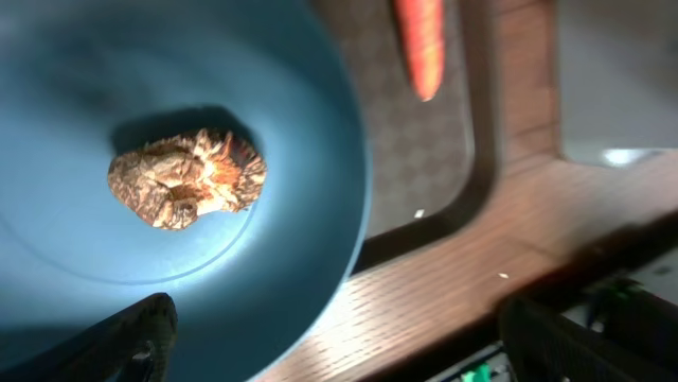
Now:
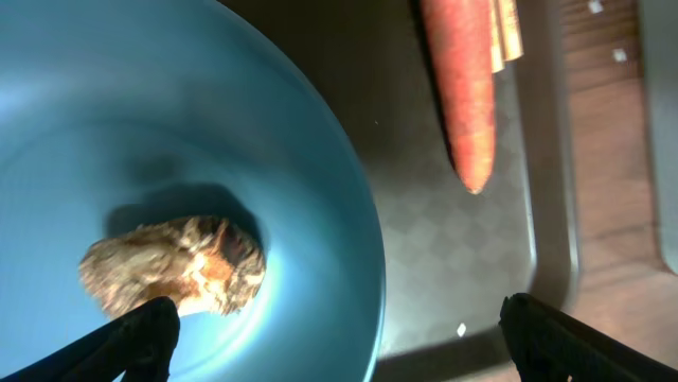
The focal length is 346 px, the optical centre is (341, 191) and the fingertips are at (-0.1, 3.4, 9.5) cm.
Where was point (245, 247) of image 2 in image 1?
[249, 152]
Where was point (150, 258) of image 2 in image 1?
[172, 164]
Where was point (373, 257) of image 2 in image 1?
[358, 151]
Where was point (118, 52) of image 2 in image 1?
out of view
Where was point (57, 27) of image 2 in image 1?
out of view
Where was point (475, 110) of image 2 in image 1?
[427, 29]
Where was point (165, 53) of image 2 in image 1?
out of view
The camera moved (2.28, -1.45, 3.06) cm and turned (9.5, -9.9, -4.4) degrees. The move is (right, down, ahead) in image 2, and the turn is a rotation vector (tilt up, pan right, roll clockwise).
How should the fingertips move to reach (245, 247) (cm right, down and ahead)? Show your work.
In image 1: (249, 152)
Lens distortion: small
Corrected for the turn = (249, 152) rotated by (-9.5, 9.9, 4.4) degrees = (312, 205)
Disparity in x = 312 - 245 = 67 px
Pixels from centre = 312 - 341 = -29 px
Depth = (focal length × move right - pixels from centre × move ahead) / disparity = (346 × 2.28 - (-29) × 3.06) / 67 = (788.88 - (-88.74)) / 67 = 877.62 / 67 = 13.1 cm
Right of the camera = (x - centre x) × depth / focal length = (245 - 341) × 13.1 / 346 = -3.6 cm
Down from the camera = (y - centre y) × depth / focal length = (247 - 191) × 13.1 / 346 = 2.1 cm
From the fingertips = (right, down, depth) - fingertips = (-3.6, 2.1, 13.1) - (-0.1, 3.4, 9.5) = (-3.5, -1.3, 3.6) cm
Between the fingers? no
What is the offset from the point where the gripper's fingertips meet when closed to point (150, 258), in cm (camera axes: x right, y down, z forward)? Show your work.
In image 1: (172, 164)
Lens distortion: small
Corrected for the turn = (172, 164) rotated by (-9.5, 9.9, 4.4) degrees = (241, 212)
Disparity in x = 241 - 150 = 91 px
Pixels from centre = 241 - 341 = -100 px
Depth = (focal length × move right - pixels from centre × move ahead) / disparity = (346 × 2.28 - (-100) × 3.06) / 91 = (788.88 - (-306)) / 91 = 1094.88 / 91 = 12.0 cm
Right of the camera = (x - centre x) × depth / focal length = (150 - 341) × 12.0 / 346 = -6.6 cm
Down from the camera = (y - centre y) × depth / focal length = (258 - 191) × 12.0 / 346 = 2.3 cm
From the fingertips = (right, down, depth) - fingertips = (-6.6, 2.3, 12.0) - (-0.1, 3.4, 9.5) = (-6.5, -1.1, 2.5) cm
Between the fingers? no
